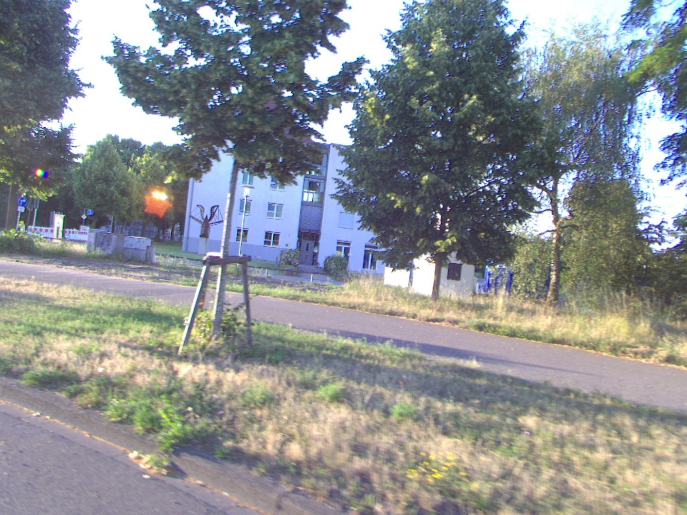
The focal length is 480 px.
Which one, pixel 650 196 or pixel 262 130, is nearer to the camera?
pixel 262 130

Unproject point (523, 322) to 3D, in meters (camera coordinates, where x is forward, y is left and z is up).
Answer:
(12.08, -4.67, -1.63)

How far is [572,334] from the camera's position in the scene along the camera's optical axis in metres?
10.4

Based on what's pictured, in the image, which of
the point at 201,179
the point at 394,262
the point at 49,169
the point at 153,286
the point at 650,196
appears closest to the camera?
the point at 201,179

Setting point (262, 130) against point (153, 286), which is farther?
point (153, 286)

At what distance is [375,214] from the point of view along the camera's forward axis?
45.5ft

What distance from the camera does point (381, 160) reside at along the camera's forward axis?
1287 cm

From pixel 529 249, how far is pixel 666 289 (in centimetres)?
645

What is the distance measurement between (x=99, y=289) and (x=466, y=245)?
9.35 metres

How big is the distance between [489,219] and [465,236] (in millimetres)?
1180

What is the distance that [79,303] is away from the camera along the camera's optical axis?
9.20 metres

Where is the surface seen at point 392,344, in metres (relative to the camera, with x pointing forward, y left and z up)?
(8.55, -0.90, -1.51)

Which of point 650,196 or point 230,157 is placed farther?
point 650,196

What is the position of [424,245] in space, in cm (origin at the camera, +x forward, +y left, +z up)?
(1304, -224, 31)

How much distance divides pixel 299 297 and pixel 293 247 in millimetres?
34213

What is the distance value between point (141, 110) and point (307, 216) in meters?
42.9

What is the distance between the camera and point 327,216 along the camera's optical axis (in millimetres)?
48399

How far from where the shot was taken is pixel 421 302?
1379 cm

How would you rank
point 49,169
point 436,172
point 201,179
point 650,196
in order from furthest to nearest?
point 49,169 > point 650,196 > point 436,172 > point 201,179

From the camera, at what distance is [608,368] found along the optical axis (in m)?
8.17

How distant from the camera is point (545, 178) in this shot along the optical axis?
41.4 feet

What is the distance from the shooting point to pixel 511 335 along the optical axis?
418 inches

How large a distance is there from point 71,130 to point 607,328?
2181cm
